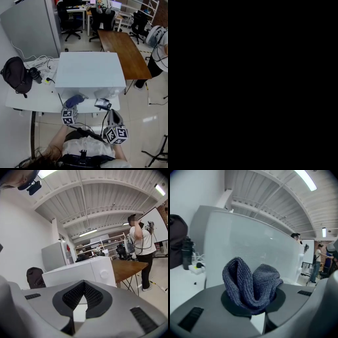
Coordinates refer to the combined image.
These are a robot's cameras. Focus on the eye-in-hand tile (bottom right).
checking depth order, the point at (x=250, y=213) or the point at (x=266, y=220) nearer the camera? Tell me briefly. The point at (x=250, y=213) is closer.
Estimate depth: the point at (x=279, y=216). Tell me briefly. About 208 cm.
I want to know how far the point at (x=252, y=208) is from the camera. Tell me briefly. Around 172 cm.
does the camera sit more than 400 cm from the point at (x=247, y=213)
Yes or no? no
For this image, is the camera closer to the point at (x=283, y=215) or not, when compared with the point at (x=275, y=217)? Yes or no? yes
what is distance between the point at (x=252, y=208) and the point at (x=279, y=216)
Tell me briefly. 147 cm
